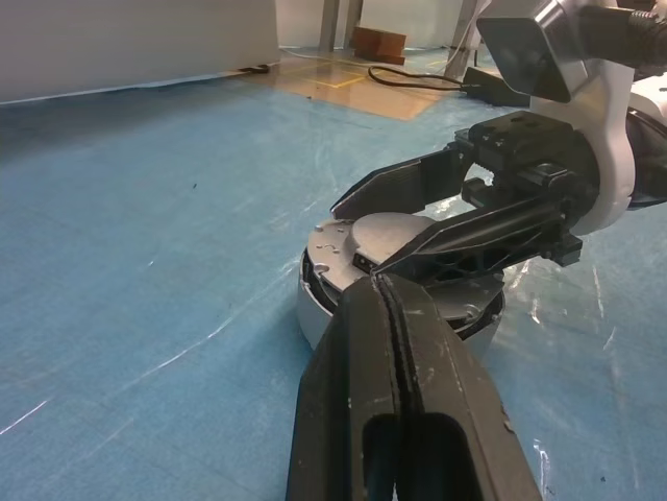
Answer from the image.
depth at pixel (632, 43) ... 5 in
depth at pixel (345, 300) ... 3 in
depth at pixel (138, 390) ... 6 in
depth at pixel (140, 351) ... 7 in
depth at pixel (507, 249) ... 6 in
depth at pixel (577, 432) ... 7 in
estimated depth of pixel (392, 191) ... 8 in
